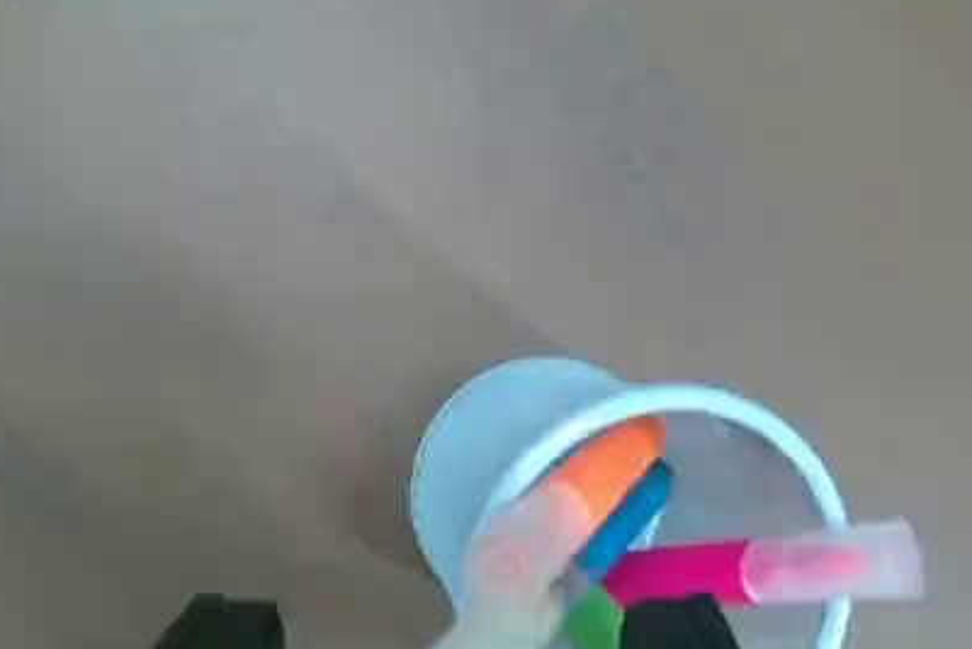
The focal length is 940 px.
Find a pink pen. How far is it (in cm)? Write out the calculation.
Location: (868, 562)
Edges: (759, 540), (765, 601)
Apparent size = sqrt((765 - 759)^2 + (601 - 540)^2) = 61 px
Real size ≈ 1.3 cm
Distance from the camera = focal length * real size / apparent size = 940 * 1.3 / 61 = 20.0 cm
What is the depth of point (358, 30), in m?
0.262
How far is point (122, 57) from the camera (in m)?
0.247
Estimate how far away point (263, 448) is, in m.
0.266
